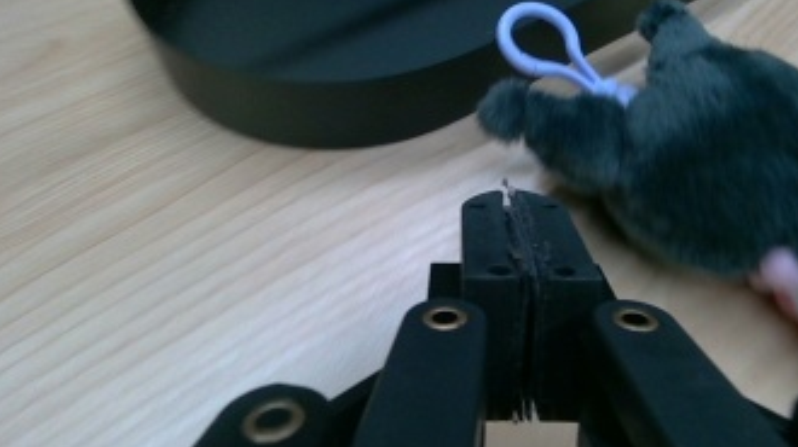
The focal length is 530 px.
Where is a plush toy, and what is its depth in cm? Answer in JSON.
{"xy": [685, 148], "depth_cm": 12.5}
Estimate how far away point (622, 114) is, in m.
0.14
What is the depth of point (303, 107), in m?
0.16
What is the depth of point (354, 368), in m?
0.13
